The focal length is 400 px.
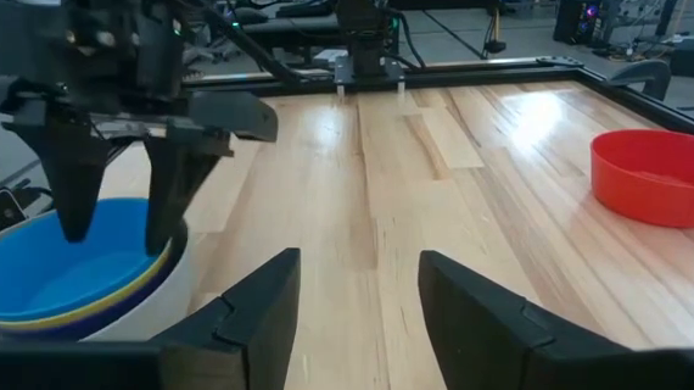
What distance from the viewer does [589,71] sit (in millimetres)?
693

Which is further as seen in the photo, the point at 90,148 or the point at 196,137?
the point at 90,148

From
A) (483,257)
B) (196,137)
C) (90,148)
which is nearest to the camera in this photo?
(196,137)

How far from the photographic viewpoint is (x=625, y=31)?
386.9cm

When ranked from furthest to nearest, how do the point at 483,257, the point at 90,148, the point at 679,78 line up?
the point at 679,78 > the point at 483,257 > the point at 90,148

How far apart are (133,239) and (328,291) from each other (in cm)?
15.4

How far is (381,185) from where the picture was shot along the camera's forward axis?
0.426m

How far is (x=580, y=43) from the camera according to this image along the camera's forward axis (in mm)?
4095

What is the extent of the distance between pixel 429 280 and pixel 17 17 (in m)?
0.238

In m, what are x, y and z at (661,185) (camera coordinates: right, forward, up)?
(0.253, 0.326, 0.007)

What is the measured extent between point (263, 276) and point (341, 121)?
0.527 metres

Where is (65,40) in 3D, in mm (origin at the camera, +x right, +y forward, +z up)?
(-142, 191, 78)

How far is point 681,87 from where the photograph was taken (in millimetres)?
3133

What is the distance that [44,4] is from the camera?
19.7 cm

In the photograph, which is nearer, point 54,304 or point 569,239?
point 54,304

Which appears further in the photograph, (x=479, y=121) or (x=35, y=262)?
(x=479, y=121)

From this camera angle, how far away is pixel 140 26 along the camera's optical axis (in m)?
0.204

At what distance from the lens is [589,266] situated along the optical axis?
310 mm

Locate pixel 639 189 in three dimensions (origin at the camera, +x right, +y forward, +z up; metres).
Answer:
(0.245, 0.338, 0.005)

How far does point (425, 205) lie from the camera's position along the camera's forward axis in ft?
1.288

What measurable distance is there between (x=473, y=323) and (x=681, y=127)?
22.82 inches

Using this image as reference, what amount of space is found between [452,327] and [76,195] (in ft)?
0.816

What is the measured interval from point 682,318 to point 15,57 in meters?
0.428
